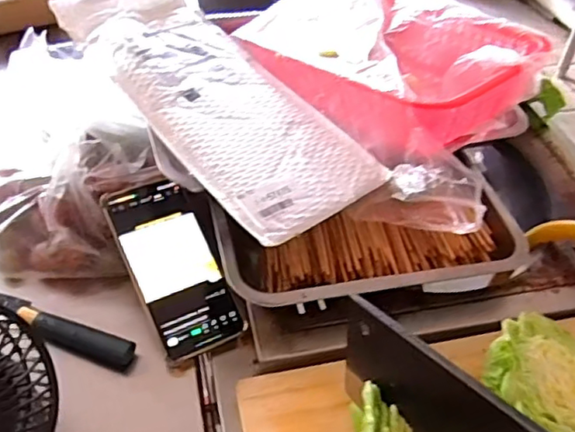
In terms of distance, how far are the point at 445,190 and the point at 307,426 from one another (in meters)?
0.213

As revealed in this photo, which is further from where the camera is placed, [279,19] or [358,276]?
[279,19]

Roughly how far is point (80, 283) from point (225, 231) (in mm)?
170

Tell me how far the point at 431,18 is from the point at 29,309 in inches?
20.20

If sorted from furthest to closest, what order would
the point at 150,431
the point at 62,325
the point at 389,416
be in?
1. the point at 62,325
2. the point at 150,431
3. the point at 389,416

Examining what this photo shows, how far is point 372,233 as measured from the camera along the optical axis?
1.880 feet

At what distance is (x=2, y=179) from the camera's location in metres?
0.585

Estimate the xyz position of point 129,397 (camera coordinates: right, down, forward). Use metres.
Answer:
(-0.133, 0.152, 0.498)

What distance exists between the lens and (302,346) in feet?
1.662

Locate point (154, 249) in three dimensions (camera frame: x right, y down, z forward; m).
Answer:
(-0.121, 0.031, 0.538)

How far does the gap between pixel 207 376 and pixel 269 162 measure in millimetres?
191

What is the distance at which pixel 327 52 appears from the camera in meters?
0.606

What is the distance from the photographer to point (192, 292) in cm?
53.3

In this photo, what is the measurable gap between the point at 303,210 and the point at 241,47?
0.766 ft

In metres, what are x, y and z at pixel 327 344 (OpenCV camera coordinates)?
(0.034, 0.110, 0.507)

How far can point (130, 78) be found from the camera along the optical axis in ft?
1.890

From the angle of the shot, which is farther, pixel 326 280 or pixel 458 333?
pixel 326 280

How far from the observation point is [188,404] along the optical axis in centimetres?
48.8

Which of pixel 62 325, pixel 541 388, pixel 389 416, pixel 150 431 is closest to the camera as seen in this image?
pixel 389 416

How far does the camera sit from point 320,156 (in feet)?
1.746

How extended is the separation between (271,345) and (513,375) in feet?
0.631

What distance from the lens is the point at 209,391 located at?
0.496 metres

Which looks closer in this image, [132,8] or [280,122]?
[280,122]
